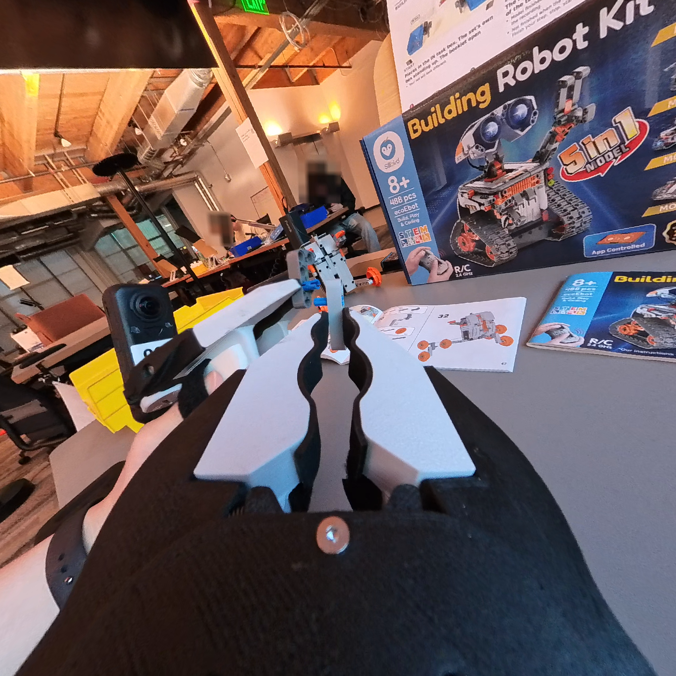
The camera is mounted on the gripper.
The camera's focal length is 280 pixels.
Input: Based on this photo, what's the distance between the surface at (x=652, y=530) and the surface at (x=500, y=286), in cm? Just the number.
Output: 28.0
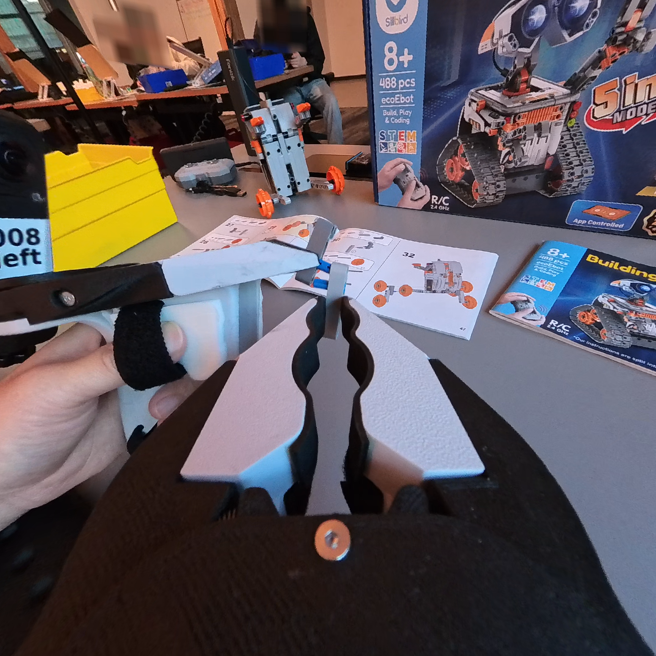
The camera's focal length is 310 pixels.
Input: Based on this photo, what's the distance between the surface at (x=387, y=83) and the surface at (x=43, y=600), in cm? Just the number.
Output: 45.8
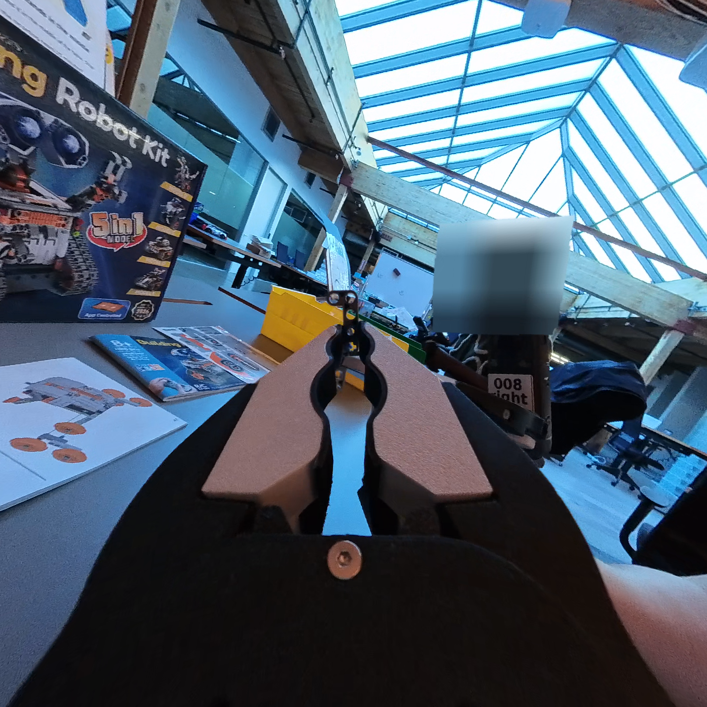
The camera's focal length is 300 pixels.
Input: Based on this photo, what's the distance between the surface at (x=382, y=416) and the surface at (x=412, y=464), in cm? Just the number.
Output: 1.7
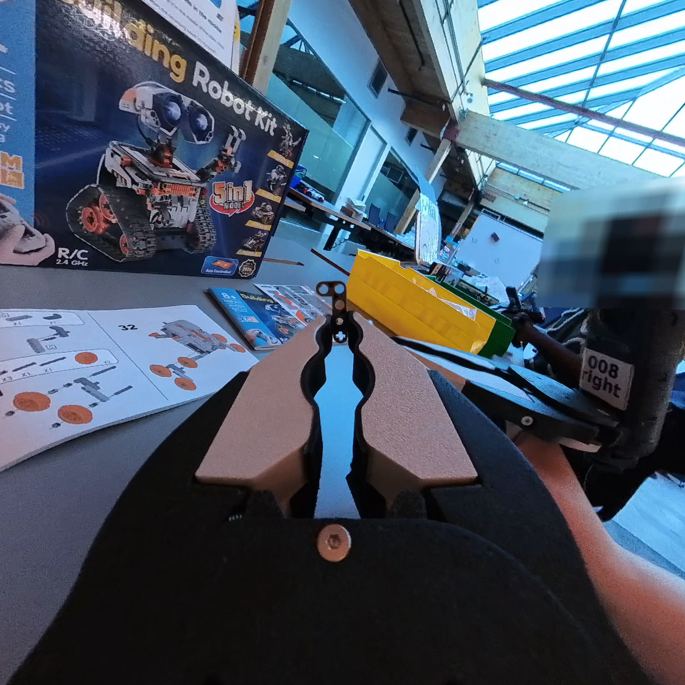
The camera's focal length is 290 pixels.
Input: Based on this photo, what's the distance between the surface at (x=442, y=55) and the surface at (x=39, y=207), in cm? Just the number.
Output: 600.9
